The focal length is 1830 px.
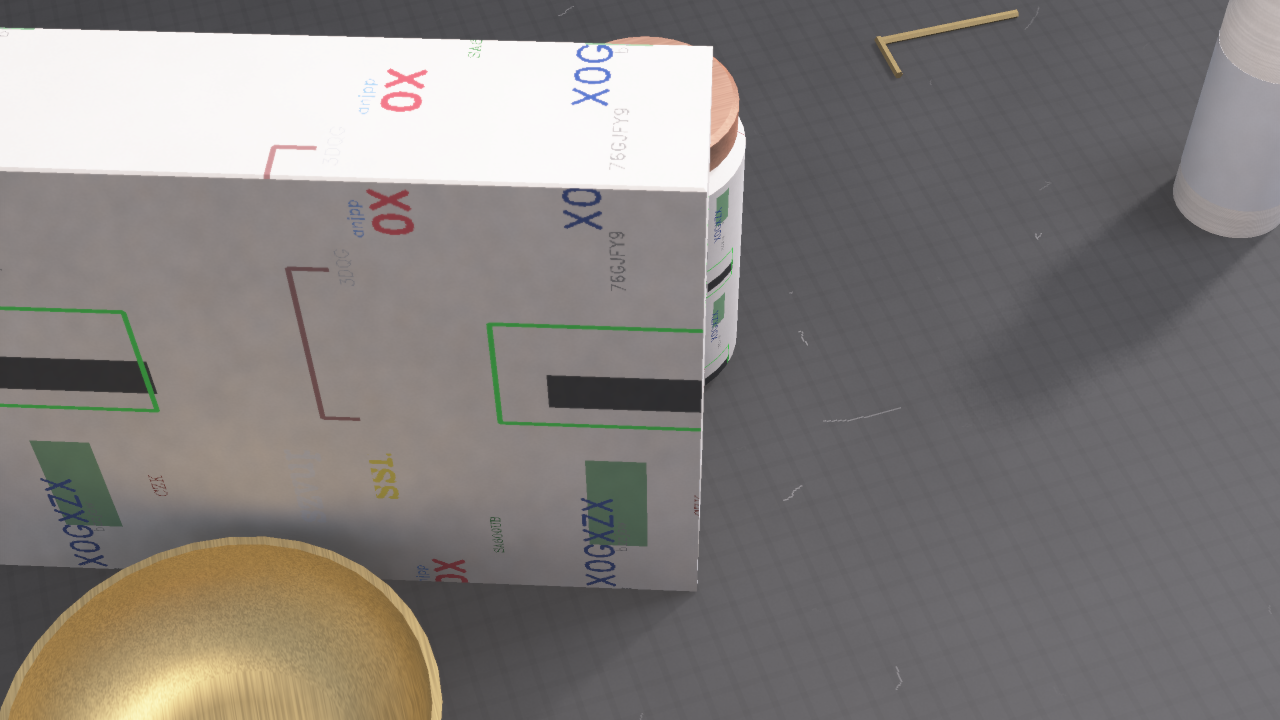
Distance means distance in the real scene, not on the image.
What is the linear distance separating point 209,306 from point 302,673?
141 millimetres

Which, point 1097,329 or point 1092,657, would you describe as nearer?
point 1092,657

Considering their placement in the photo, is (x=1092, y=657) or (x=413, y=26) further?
(x=413, y=26)

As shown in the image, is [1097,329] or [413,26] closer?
[1097,329]

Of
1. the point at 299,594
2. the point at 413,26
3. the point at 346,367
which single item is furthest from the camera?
the point at 413,26

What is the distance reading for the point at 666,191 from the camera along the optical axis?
1.542 feet

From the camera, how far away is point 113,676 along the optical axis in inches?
22.92

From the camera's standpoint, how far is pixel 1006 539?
629 millimetres

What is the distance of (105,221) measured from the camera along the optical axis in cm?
49.0

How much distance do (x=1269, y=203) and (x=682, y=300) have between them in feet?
1.017

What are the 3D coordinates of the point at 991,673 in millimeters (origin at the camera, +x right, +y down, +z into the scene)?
(114, 102, 596)

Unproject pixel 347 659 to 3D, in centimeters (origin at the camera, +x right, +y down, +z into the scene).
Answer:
(-9.4, 9.6, 58.9)

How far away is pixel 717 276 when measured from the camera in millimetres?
625

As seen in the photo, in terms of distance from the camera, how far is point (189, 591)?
59.2 centimetres

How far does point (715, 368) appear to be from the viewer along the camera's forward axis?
664 mm

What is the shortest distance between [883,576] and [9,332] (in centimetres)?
29.2

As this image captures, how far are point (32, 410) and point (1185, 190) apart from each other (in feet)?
1.442

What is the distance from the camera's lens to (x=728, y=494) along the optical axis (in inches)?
25.28

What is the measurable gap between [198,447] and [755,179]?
0.894 feet

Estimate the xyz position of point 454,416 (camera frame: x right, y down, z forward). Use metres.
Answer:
(-0.056, 0.017, 0.548)

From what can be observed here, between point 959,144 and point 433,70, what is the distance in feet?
1.038

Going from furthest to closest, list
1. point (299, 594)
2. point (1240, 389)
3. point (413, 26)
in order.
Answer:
point (413, 26) > point (1240, 389) > point (299, 594)

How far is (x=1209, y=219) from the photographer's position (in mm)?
716
